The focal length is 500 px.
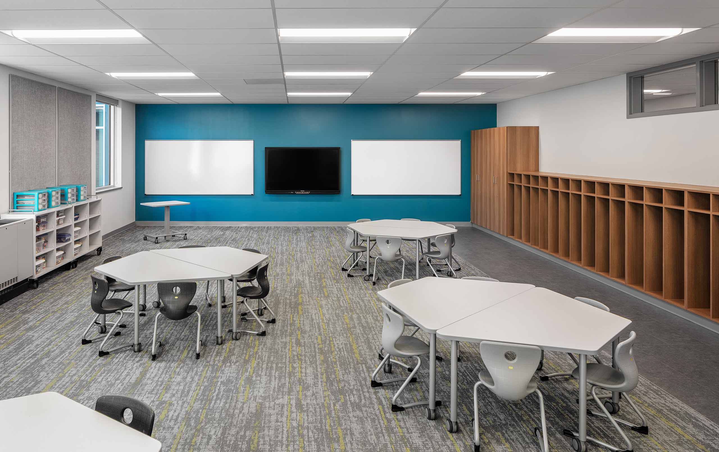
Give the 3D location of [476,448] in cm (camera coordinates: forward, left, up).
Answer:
(299, -71, -134)

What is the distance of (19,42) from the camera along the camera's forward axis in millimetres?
5176

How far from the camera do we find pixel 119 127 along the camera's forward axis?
10.9 meters

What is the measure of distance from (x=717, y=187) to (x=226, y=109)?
391 inches

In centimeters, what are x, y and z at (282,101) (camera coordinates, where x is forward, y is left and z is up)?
(1122, 174, 283)

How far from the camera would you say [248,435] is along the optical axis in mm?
3139

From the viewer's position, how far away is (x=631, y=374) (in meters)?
3.01

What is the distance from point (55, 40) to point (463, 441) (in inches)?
211

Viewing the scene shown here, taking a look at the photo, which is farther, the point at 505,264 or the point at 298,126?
the point at 298,126

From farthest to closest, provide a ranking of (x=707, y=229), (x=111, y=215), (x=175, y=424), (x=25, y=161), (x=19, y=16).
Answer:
(x=111, y=215)
(x=25, y=161)
(x=707, y=229)
(x=19, y=16)
(x=175, y=424)

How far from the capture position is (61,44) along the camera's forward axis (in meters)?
5.26

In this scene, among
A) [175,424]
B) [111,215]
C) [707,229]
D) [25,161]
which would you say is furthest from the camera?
[111,215]

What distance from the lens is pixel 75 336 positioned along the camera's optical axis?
15.9ft

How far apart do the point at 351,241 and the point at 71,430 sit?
5554 mm

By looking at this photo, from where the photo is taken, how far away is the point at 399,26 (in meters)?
4.59

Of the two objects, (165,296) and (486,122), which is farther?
(486,122)

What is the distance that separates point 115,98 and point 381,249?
7352 millimetres

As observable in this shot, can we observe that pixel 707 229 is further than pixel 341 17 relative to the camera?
Yes

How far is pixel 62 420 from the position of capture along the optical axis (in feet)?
6.89

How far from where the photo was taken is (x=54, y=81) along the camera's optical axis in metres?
7.87

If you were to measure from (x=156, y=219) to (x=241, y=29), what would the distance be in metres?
8.71

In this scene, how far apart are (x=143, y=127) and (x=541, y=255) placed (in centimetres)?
943

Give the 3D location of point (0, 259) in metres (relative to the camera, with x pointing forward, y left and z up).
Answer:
(5.80, 4.21, -0.39)
